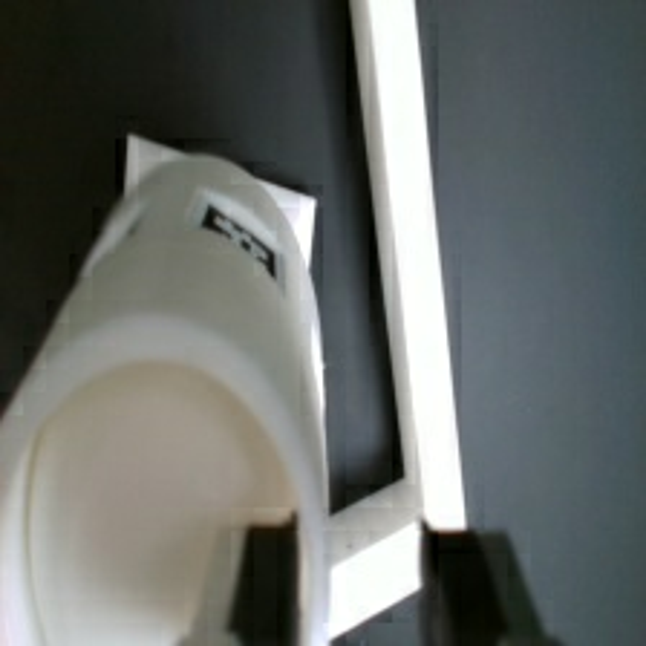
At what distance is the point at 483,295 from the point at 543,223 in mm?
41

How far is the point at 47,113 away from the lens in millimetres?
206

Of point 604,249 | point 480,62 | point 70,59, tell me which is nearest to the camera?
point 70,59

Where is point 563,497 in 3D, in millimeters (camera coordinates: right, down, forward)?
(143, 61, 277)

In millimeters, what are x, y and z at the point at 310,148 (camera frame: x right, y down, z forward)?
(-9, -48, 229)

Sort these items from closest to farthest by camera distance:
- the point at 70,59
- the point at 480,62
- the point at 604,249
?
the point at 70,59 < the point at 480,62 < the point at 604,249

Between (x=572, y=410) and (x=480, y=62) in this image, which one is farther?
(x=572, y=410)

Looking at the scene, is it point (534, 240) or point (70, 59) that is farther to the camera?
point (534, 240)

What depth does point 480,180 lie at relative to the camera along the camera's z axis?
247 millimetres

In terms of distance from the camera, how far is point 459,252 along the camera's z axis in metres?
0.25

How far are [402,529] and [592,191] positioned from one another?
0.15 meters

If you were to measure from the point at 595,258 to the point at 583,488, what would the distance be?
0.261 feet

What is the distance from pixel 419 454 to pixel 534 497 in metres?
0.10

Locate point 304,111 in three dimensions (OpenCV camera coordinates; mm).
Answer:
(-12, -58, 226)

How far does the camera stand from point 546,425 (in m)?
0.27

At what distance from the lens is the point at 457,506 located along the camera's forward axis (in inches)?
9.07

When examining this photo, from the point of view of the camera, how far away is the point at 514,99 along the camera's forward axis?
24.6 cm

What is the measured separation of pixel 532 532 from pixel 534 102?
0.464 feet

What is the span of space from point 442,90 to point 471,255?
5.2 cm

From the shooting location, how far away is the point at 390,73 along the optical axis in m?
0.20

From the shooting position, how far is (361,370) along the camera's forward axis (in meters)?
0.24

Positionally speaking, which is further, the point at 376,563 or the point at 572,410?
the point at 572,410

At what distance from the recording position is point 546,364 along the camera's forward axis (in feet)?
0.87
